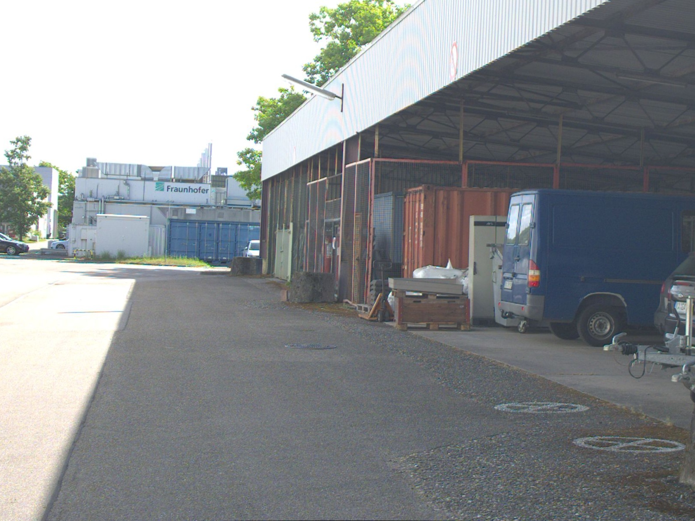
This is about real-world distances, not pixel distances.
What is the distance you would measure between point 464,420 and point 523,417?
622 mm

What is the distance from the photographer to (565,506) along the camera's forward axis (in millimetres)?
8590

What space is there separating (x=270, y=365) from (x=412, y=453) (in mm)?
6932

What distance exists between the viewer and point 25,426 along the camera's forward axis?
11.7 m

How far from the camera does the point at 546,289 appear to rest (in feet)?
71.0

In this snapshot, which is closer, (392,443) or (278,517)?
(278,517)

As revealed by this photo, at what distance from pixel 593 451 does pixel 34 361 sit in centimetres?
877

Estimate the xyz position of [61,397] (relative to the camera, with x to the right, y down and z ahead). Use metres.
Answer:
(-2.67, 1.27, 13.85)

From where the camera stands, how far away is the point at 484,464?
10.2 m

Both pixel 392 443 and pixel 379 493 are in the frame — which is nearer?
pixel 379 493

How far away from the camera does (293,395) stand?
47.2ft

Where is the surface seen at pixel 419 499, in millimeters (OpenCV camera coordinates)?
(426, 1408, 8822)

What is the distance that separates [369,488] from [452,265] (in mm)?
20041

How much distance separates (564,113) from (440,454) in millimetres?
29035

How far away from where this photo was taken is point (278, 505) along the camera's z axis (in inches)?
334

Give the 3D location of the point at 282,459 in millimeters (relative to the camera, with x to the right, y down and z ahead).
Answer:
(-452, 1371, 10316)

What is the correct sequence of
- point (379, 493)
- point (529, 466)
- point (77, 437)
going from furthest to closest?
point (77, 437)
point (529, 466)
point (379, 493)

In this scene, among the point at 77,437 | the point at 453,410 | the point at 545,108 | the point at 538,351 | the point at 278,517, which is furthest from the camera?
the point at 545,108

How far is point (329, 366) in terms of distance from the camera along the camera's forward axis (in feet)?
58.7

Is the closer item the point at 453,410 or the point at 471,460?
the point at 471,460

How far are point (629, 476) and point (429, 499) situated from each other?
1.57 metres

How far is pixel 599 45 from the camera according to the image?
1094 inches

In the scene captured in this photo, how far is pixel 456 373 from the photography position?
17.2 m
